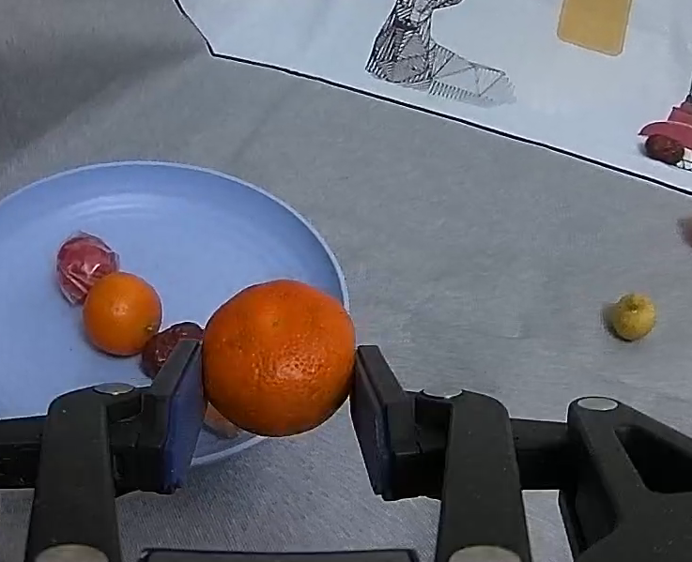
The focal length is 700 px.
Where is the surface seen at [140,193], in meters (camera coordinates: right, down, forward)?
(-0.118, -0.049, 0.388)

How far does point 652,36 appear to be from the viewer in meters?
0.55

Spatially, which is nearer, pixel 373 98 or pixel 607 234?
pixel 607 234

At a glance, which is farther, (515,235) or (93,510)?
(515,235)

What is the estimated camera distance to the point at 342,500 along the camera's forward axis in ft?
0.94

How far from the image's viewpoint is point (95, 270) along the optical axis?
323 millimetres

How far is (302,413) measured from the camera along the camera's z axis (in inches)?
5.21

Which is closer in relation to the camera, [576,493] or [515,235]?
[576,493]

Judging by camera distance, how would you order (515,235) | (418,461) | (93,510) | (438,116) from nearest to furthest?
(93,510), (418,461), (515,235), (438,116)

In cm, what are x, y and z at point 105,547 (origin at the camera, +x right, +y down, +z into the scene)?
(-2.3, 2.7, 6.2)

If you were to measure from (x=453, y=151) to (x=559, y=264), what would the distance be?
4.86 inches

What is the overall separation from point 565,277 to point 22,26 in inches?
14.04

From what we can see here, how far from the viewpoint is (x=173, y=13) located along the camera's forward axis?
50.2cm

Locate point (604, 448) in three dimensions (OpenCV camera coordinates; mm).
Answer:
(33, 22, 83)

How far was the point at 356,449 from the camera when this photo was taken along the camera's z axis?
30.7 cm

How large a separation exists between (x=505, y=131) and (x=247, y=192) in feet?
0.77

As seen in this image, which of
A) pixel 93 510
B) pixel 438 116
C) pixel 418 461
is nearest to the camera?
pixel 93 510

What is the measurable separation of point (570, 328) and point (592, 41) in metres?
0.30

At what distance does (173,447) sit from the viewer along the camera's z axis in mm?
100

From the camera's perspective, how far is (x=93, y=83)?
0.43m

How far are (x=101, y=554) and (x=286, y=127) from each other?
0.45 meters

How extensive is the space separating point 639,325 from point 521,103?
0.25m

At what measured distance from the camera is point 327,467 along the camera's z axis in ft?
0.98
